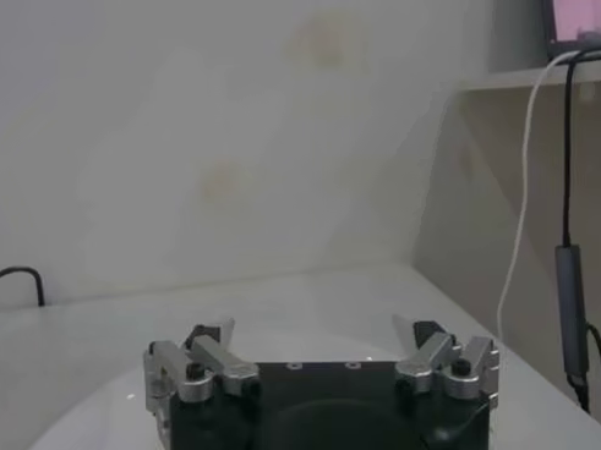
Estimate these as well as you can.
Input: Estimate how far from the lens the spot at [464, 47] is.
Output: The depth is 22.0 inches.
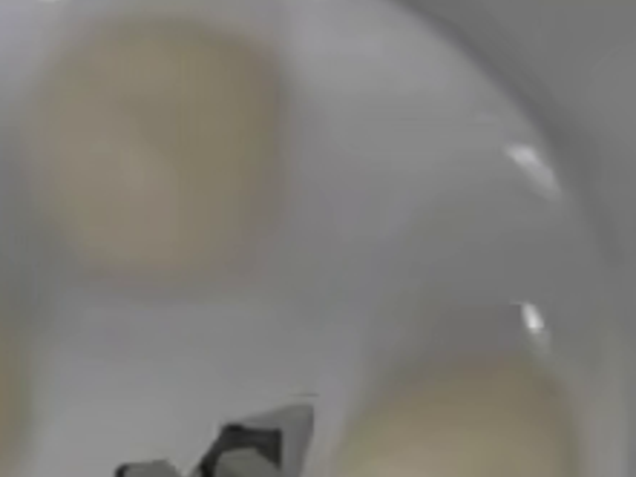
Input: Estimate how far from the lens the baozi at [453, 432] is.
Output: The depth is 13.2 inches.
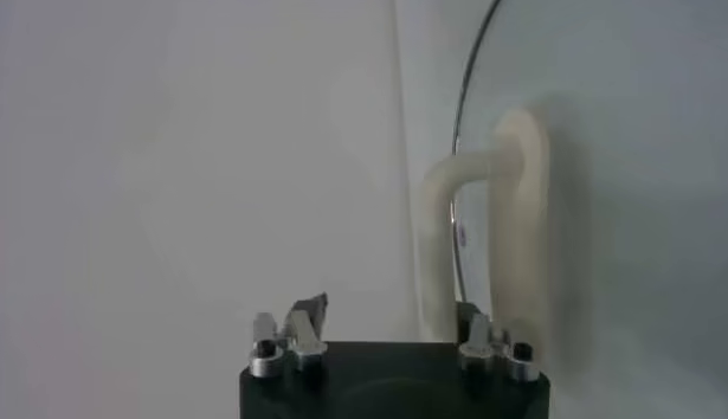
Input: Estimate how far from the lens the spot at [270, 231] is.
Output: The depth is 19.0 inches.
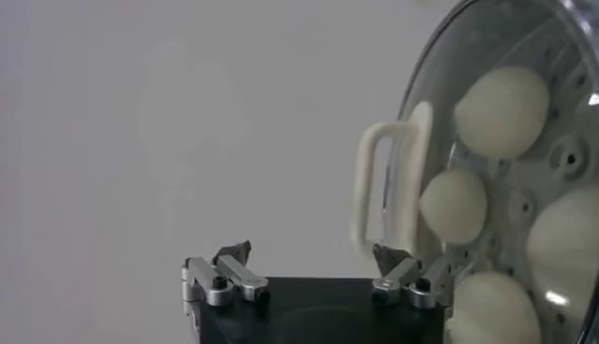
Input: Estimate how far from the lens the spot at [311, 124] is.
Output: The depth is 22.2 inches.
